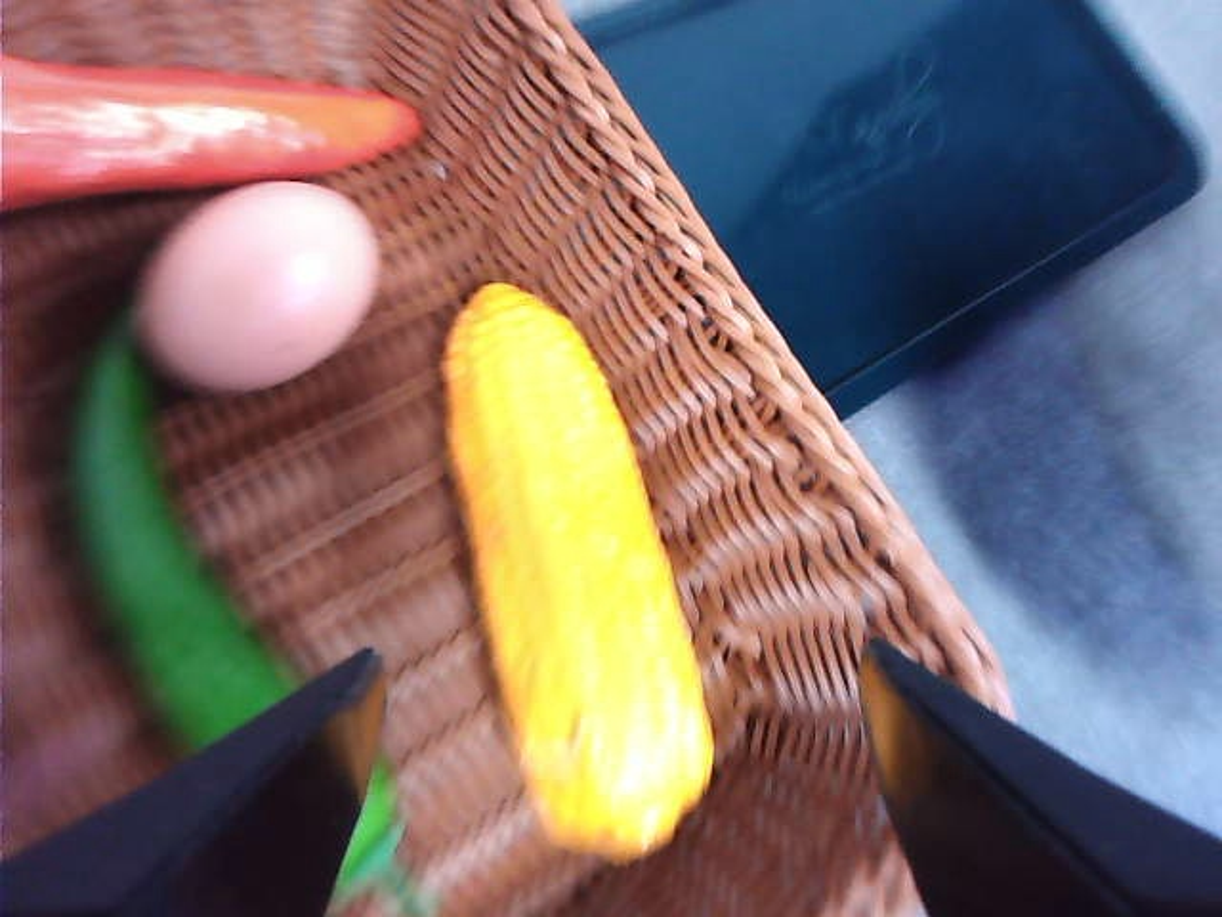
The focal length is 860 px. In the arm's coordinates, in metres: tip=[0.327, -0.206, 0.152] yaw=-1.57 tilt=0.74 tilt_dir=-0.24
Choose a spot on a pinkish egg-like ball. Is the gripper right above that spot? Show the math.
Pinkish egg-like ball: pixel (260, 283)
Going straight down, the gripper lands at: (562, 708)
Gap right in the picture ≈ -0.075 m
Gap up in the picture ≈ 0.099 m
Picture right, in the arm's axes = (cos(yaw), sin(yaw)) = (cos(-1.57), sin(-1.57)) = (0.001, -1.000)
Picture up, in the arm's axes = (-sin(yaw), cos(yaw)) = (1.000, 0.001)
Move = gap right * picture right + gap up * picture up = -0.075 * (0.001, -1.000) + 0.099 * (1.000, 0.001) = (0.099, 0.075) m
Goal = tip + move = (0.327, -0.206) + (0.099, 0.075) = (0.426, -0.131) m
Distance to move = sqrt(0.099^2 + 0.075^2) = 0.124 m
Lined up (within 0.02 m)? 0.124 >= 0.02, so no
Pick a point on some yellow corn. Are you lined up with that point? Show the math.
Yellow corn: pixel (573, 631)
Going straight down, the gripper lands at: (562, 708)
Gap right in the picture ≈ 0.002 m
Gap up in the picture ≈ 0.017 m
Picture right, in the arm's axes = (cos(yaw), sin(yaw)) = (cos(-1.57), sin(-1.57)) = (0.001, -1.000)
Picture up, in the arm's axes = (-sin(yaw), cos(yaw)) = (1.000, 0.001)
Move = gap right * picture right + gap up * picture up = 0.002 * (0.001, -1.000) + 0.017 * (1.000, 0.001) = (0.017, -0.002) m
Goal = tip + move = (0.327, -0.206) + (0.017, -0.002) = (0.344, -0.208) m
Distance to move = sqrt(0.017^2 + (-0.002)^2) = 0.017 m
Lined up (within 0.02 m)? 0.017 < 0.02, so yes
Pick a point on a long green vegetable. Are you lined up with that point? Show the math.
Long green vegetable: pixel (161, 595)
Going straight down, the gripper lands at: (562, 708)
Gap right in the picture ≈ -0.087 m
Gap up in the picture ≈ 0.025 m
Picture right, in the arm's axes = (cos(yaw), sin(yaw)) = (cos(-1.57), sin(-1.57)) = (0.001, -1.000)
Picture up, in the arm's axes = (-sin(yaw), cos(yaw)) = (1.000, 0.001)
Move = gap right * picture right + gap up * picture up = -0.087 * (0.001, -1.000) + 0.025 * (1.000, 0.001) = (0.025, 0.087) m
Goal = tip + move = (0.327, -0.206) + (0.025, 0.087) = (0.352, -0.119) m
Distance to move = sqrt(0.025^2 + 0.087^2) = 0.091 m
Lined up (within 0.02 m)? 0.091 >= 0.02, so no
